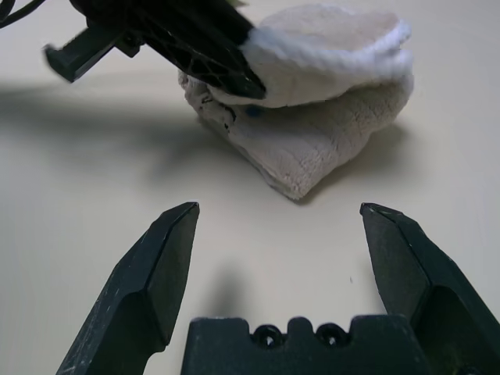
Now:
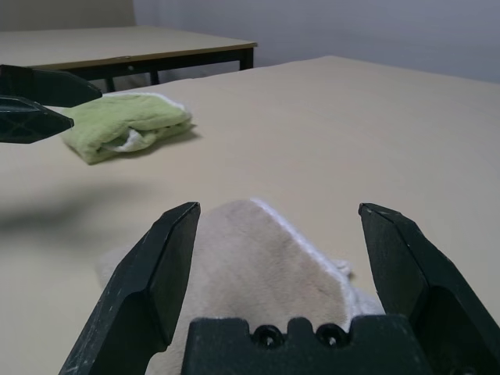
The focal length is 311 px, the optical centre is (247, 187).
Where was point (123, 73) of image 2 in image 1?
out of view
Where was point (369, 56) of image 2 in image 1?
out of view
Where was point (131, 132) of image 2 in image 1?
out of view
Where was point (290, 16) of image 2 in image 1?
out of view
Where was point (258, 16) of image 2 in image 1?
out of view
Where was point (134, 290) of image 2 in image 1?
on the gripper
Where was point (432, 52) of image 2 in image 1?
out of view
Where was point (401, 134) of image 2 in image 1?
out of view
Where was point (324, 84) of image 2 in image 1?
out of view
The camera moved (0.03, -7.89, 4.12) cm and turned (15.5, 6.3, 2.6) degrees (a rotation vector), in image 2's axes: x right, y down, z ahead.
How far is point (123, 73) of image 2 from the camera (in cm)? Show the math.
In image 1: out of view, so can't triangulate
Depth ~ 114.2 cm
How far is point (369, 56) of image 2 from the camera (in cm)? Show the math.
In image 1: out of view, so can't triangulate
Depth ~ 122.3 cm
